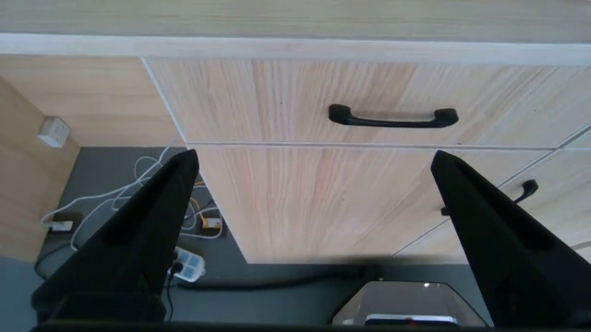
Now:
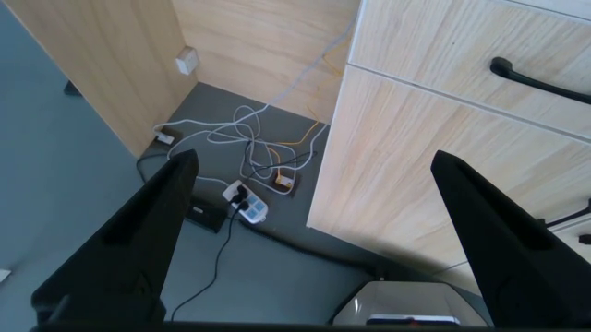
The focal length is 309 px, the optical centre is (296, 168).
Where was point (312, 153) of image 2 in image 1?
hidden
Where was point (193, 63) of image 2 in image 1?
[63, 132]
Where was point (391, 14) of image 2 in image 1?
[196, 93]
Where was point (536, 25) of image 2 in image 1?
[350, 72]
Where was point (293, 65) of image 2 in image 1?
hidden
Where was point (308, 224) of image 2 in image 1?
[249, 262]
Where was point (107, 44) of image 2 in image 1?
out of view
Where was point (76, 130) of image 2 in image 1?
out of view
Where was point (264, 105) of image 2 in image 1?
[164, 149]
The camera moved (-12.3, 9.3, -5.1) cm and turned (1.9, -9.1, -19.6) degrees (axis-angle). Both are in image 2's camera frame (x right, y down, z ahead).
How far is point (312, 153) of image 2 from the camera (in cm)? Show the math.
Match in image 1: hidden, so can't triangulate
Depth ≈ 112.9 cm
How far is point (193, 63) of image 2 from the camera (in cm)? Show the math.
Match in image 1: (63, 132)
Lens distortion: small
With the camera's turn undone = (63, 132) rotated by (-1.9, 9.1, 19.6) degrees = (153, 84)
Disparity in x = 153 - 193 = -40 px
Pixels from centre = 153 - 296 = -143 px
Depth = (focal length * move right - pixels from centre * move ahead) / disparity = (309 * (-12.3) - (-143) * (-5.1)) / (-40) = (-3800.7 - 729.3) / (-40) = -4530 / (-40) = 113.2 cm
